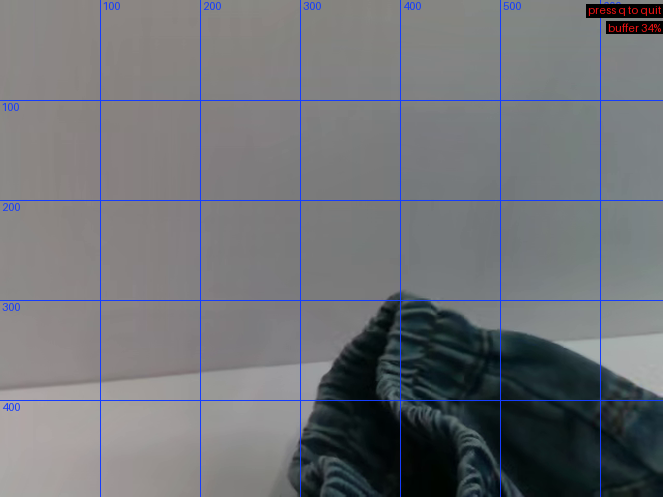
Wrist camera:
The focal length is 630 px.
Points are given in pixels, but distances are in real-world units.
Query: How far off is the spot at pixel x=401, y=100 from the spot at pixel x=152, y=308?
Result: The distance is about 7.7 inches.
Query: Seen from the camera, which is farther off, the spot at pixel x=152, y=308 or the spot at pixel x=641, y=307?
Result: The spot at pixel x=641, y=307 is the more distant one.
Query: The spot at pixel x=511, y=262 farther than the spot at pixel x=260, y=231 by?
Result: It's 2.2 inches deeper.
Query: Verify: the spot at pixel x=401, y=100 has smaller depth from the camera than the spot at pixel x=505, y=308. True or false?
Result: True.
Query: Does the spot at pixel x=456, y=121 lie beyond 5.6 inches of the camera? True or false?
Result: True.
